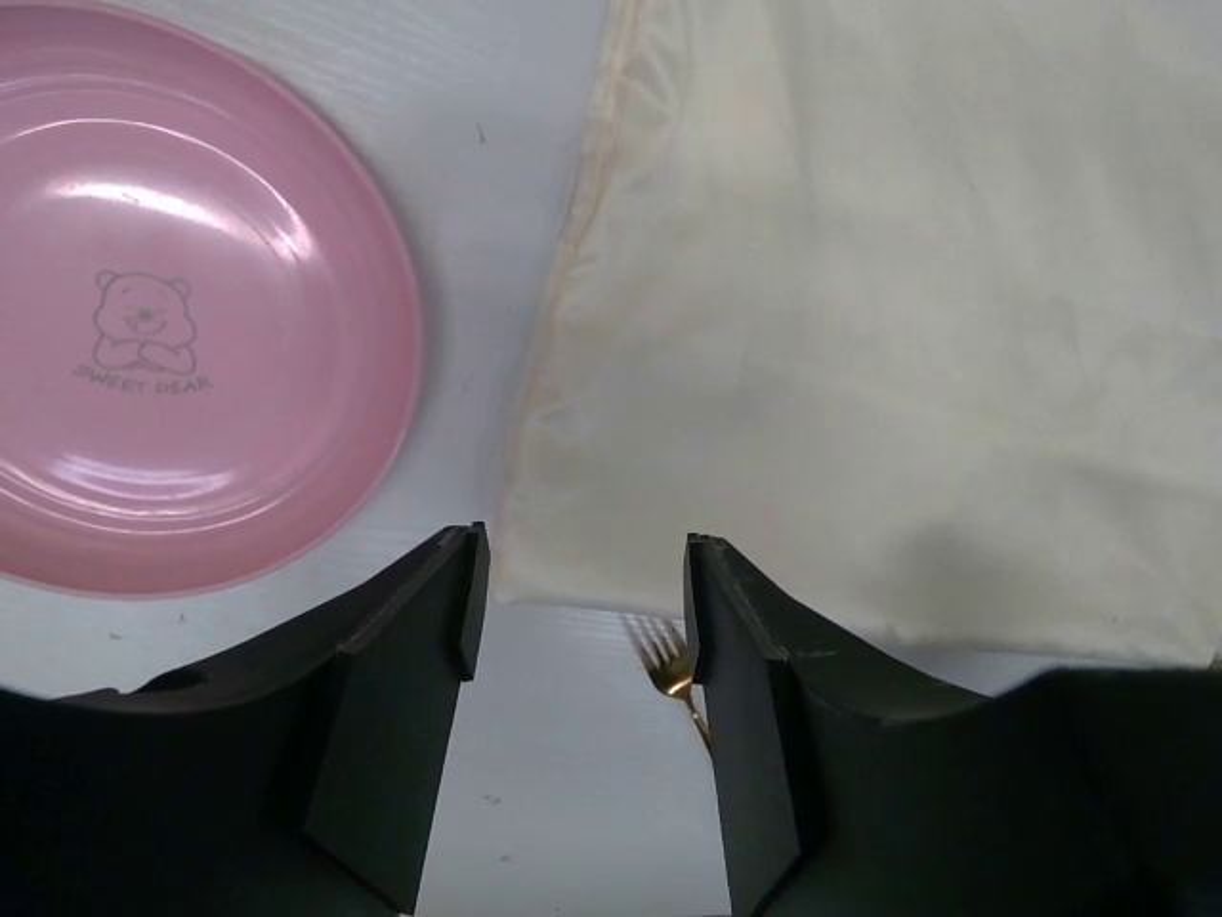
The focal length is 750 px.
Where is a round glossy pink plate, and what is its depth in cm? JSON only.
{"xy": [210, 310], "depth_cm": 27.6}
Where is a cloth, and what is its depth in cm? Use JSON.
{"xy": [881, 323], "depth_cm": 34.8}
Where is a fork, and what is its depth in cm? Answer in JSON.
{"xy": [659, 644], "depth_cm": 37.5}
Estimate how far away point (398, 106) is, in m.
0.272
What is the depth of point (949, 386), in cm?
36.8
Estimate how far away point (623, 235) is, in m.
0.305
